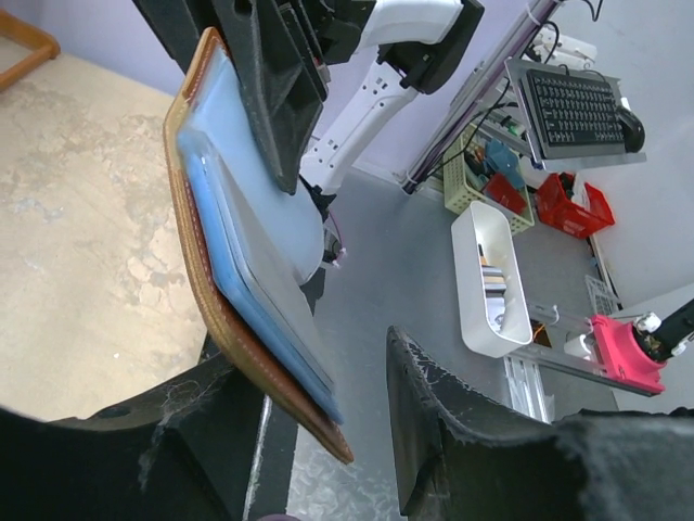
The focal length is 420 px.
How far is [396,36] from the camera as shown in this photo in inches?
16.52

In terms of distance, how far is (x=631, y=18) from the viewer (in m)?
1.99

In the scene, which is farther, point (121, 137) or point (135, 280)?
point (121, 137)

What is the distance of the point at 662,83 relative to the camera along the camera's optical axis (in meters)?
2.23

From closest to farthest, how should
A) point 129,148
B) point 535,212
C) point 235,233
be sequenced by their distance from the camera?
point 235,233
point 129,148
point 535,212

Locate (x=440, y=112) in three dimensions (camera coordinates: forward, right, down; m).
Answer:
(0.866, 0.182, -0.313)

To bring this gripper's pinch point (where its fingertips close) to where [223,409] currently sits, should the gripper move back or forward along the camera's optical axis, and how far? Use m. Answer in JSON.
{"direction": "back", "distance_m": 0.058}

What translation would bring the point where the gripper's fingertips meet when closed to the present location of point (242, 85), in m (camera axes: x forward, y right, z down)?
(0.031, -0.039, -0.101)

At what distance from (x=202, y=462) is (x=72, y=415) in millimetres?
504

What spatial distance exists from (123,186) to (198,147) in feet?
2.08

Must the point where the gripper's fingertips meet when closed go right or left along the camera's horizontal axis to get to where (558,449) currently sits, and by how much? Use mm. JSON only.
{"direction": "right", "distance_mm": 26}

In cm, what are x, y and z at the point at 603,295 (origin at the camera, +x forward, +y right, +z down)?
(268.4, 161.1, 20.2)

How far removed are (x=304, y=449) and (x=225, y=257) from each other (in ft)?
1.72

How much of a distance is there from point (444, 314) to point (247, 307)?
2.451 ft

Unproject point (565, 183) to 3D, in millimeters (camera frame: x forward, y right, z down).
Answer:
(2859, 1454, -547)

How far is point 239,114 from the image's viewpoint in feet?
0.56

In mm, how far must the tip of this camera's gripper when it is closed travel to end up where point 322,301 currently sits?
554

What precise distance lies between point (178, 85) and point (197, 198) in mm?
871

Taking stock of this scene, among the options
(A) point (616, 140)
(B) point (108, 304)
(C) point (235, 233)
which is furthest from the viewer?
(A) point (616, 140)

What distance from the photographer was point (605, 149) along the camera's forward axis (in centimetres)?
78.0

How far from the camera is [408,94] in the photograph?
548 mm

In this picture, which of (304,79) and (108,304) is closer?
(304,79)

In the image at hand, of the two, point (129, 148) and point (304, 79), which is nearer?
point (304, 79)

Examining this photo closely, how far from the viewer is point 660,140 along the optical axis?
2.49 m

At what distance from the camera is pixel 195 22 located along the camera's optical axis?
7.18 inches

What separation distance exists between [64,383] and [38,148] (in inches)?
14.76

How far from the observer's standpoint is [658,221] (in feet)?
8.32
